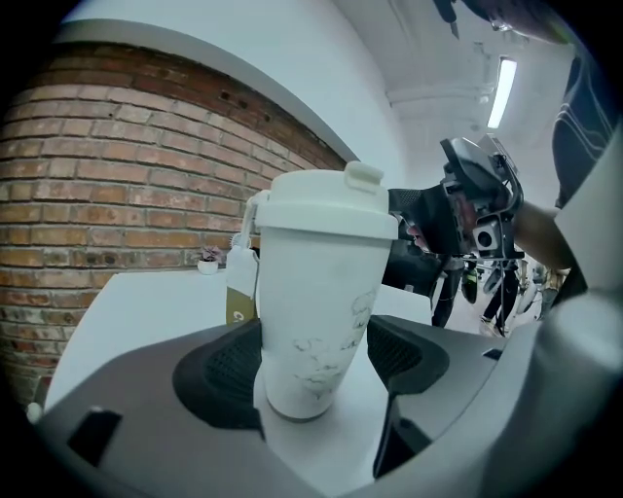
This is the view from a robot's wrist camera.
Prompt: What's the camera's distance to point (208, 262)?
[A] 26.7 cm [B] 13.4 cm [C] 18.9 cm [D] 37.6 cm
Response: [D]

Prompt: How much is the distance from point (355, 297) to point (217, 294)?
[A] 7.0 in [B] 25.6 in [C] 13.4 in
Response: [C]

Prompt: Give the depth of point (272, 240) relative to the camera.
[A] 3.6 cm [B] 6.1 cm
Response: [B]

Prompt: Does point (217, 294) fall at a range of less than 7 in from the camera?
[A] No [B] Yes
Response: [A]

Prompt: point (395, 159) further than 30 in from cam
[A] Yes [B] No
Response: [A]

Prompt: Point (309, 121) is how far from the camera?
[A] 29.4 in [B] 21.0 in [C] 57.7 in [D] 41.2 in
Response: [B]

